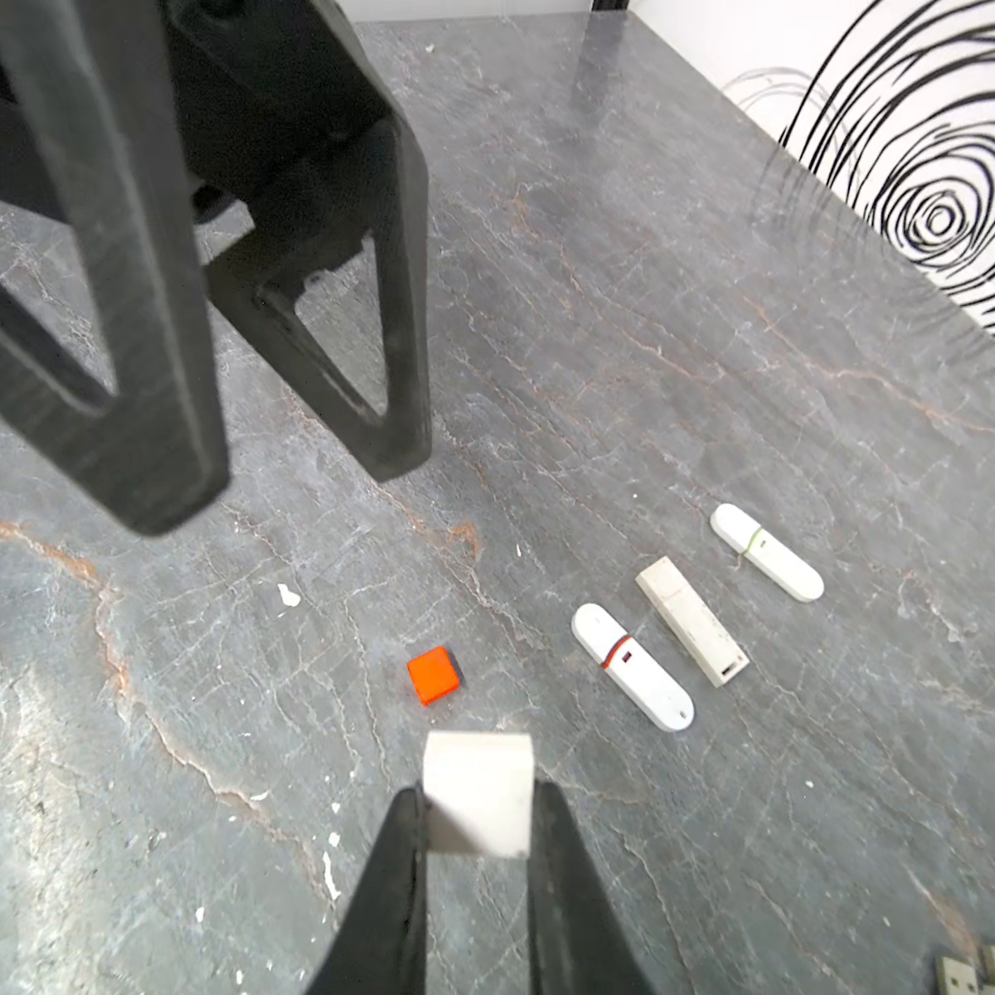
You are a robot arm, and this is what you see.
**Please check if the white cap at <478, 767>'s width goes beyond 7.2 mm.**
yes

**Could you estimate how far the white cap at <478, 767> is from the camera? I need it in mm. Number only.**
89

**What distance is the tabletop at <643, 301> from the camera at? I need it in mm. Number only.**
370

